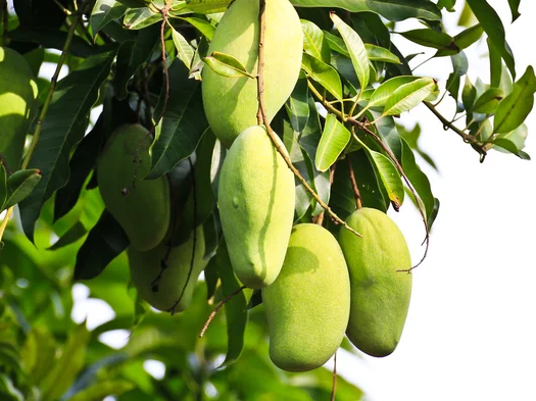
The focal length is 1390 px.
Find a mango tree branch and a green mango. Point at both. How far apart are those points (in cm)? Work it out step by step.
Mango tree branch: at (270, 129), depth: about 112.0 cm
Green mango: at (255, 207), depth: about 109.9 cm
Difference in the image plane: about 6.3 cm
Depth difference = 112.0 - 109.9 = 2.1 cm
Distance = sqrt(difference in the image plane^2 + depth difference^2) = sqrt(6.3^2 + 2.1^2) = 6.6 cm
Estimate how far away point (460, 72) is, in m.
1.68
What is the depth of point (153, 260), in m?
1.63
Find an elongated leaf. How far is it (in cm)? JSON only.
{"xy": [64, 133], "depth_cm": 145.1}
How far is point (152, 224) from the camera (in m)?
1.52
